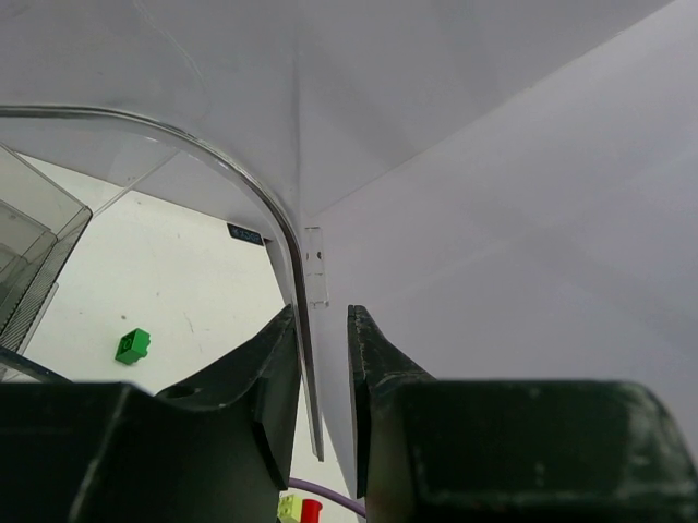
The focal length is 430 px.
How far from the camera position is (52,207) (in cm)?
36.3

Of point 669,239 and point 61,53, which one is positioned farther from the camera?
point 669,239

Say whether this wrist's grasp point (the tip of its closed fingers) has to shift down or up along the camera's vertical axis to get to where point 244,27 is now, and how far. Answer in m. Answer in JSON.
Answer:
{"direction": "up", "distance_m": 0.285}

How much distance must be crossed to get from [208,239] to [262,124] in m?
0.243

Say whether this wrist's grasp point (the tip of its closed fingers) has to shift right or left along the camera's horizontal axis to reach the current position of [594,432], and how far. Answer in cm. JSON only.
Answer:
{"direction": "right", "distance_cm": 2.4}

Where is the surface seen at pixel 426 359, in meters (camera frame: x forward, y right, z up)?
(0.812, 0.163, -0.177)

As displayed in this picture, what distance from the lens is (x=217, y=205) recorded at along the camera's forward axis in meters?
0.798

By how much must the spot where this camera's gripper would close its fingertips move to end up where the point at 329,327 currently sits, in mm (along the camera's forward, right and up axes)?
(768, -18, -115)

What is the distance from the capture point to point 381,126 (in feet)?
2.462

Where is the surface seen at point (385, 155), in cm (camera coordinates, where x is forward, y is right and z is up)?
(83.9, 8.7, 21.6)

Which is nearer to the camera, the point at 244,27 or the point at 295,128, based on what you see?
the point at 244,27

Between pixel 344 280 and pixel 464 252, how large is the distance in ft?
0.842

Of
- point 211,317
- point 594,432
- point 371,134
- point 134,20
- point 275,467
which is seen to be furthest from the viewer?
point 371,134

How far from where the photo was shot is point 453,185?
83.3 cm

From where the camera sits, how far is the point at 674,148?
26.27 inches

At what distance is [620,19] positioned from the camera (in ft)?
2.315

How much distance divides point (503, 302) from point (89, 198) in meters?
0.678

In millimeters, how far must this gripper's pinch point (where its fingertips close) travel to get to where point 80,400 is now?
116

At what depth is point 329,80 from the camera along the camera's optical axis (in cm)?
60.5

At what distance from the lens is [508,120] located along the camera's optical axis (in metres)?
0.799

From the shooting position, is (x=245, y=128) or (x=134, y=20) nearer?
(x=134, y=20)

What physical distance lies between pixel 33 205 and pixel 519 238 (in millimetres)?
707

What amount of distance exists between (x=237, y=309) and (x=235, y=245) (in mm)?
148

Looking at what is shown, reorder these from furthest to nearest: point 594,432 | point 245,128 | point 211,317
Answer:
point 211,317
point 245,128
point 594,432

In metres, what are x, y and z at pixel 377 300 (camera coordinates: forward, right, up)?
(0.875, 0.075, -0.070)

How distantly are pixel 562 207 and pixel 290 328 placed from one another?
0.734 metres

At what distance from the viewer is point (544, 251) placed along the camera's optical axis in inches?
29.14
